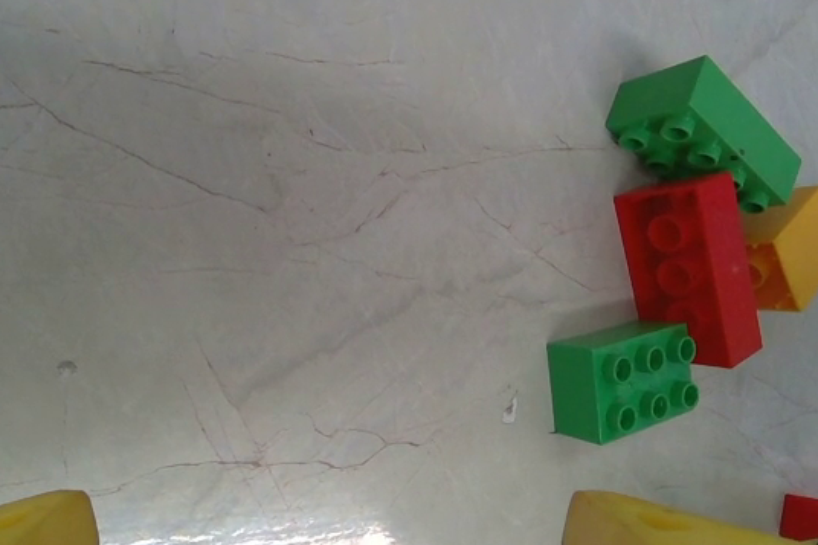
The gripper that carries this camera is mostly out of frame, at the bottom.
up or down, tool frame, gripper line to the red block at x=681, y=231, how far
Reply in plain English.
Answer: In the wrist view, the vertical jog that puts the tool tip in line with the red block at x=681, y=231 is 0.5 cm up.
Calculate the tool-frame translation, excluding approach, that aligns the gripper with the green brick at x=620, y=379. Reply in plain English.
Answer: The sideways and vertical offset from the gripper's axis to the green brick at x=620, y=379 is 9.4 cm right and 3.5 cm down.
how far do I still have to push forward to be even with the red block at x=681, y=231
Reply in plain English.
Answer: Looking down the gripper's axis, the fingertips are behind the red block at x=681, y=231 by 12.2 cm.
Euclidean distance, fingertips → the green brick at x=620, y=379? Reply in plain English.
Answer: From the end effector fingertips to the green brick at x=620, y=379 it is 13.6 cm.
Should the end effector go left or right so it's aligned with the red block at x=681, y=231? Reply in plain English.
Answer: To reach the red block at x=681, y=231, the hand has to go right.
